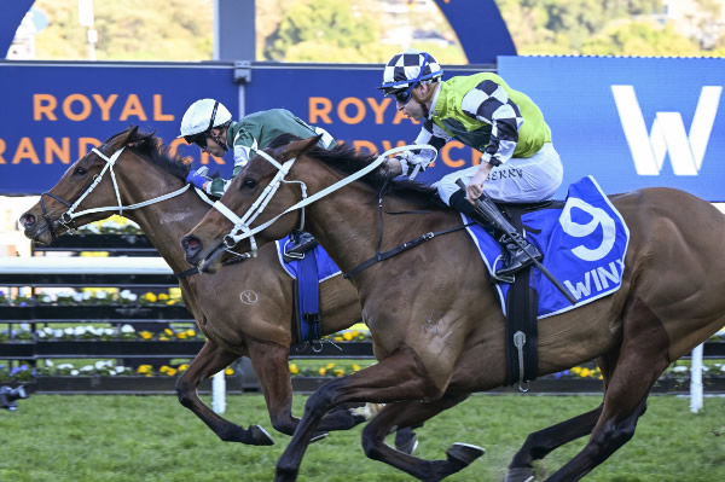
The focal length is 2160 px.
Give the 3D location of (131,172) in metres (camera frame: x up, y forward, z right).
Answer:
(0.35, 10.97, -1.18)

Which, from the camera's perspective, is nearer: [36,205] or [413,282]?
[413,282]

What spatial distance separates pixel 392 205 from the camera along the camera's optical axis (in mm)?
8750

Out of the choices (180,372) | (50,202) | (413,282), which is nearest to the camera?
(413,282)

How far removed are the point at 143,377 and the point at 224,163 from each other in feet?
5.42

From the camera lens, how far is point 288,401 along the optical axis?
10.2 meters

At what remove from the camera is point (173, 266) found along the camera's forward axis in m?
10.8

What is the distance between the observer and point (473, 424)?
13.0m

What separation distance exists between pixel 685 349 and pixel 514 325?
90cm

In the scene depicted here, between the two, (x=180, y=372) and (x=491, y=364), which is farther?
(x=180, y=372)

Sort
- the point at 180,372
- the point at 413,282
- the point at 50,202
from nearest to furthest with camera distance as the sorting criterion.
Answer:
the point at 413,282 < the point at 50,202 < the point at 180,372

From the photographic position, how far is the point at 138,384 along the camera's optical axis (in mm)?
15117

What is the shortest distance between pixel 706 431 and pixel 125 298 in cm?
470

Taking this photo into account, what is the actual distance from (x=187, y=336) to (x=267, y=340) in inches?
187

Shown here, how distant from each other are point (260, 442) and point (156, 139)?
5.86ft

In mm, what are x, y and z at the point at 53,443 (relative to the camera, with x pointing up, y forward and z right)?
(-1099, 11672, -1672)

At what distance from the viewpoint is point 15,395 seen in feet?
41.7

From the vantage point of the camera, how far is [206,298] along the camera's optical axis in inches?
412

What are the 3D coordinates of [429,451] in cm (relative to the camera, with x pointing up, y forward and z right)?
(-112, 1147, 36)

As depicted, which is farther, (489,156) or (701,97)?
(701,97)

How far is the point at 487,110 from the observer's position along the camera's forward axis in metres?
8.38

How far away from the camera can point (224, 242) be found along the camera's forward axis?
8031 millimetres

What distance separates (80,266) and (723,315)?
22.3 ft
